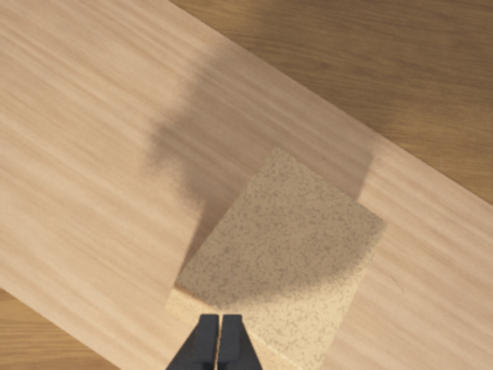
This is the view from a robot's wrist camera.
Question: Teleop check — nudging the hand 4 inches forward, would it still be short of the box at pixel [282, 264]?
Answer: Nope

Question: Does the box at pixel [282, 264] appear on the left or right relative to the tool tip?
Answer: right

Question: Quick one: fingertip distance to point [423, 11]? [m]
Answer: 0.40

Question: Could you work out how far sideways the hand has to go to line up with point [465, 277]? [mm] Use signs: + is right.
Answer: 158

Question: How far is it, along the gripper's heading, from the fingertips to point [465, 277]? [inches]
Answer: 6

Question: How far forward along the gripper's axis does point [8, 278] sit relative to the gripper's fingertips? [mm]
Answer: 79

